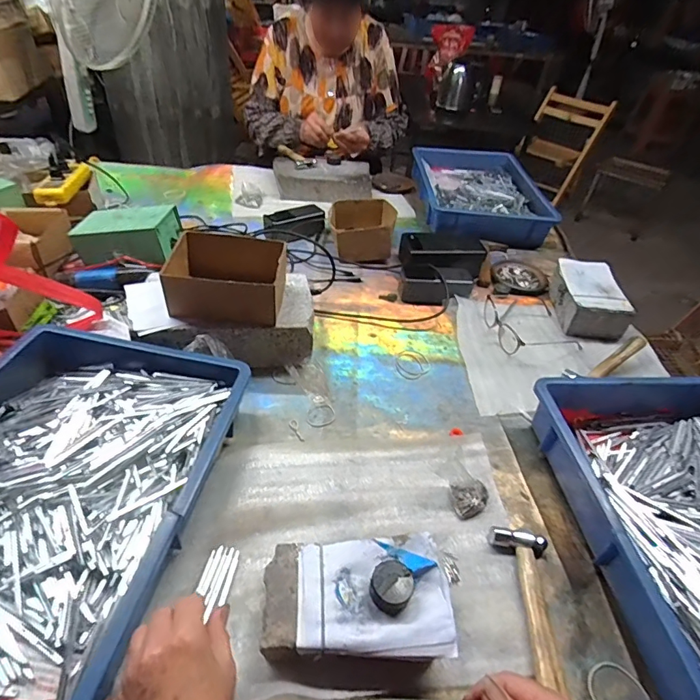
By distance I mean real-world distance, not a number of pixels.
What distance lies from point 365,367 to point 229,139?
1.515m

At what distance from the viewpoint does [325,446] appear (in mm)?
567

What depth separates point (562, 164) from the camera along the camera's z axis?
2.061 metres

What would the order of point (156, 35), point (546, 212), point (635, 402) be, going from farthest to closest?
point (156, 35) > point (546, 212) > point (635, 402)

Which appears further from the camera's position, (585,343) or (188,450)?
(585,343)

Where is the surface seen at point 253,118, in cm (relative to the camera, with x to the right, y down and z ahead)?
(-26.7, -63.8, 125.5)

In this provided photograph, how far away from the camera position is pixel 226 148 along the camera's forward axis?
182.4cm

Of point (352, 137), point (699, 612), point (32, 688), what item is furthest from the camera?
point (352, 137)

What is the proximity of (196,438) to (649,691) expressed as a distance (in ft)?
1.642

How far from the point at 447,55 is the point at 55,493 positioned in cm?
234.5

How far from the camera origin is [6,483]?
45.6 centimetres

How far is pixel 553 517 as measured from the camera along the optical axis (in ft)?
1.727

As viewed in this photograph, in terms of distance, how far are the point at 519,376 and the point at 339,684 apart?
0.470 meters

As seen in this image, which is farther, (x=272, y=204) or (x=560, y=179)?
(x=560, y=179)

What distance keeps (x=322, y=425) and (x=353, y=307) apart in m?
0.267

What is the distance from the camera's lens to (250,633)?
41.3 cm

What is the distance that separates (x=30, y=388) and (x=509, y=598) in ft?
2.000

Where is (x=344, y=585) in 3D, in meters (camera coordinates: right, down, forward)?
(-0.005, 0.216, 0.416)

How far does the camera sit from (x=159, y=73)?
1.503 m

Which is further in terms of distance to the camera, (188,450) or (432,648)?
(188,450)

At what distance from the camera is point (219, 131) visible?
174.6cm

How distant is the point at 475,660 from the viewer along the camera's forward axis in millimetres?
414

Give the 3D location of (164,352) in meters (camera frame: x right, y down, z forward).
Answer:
(-0.237, 0.004, 0.580)
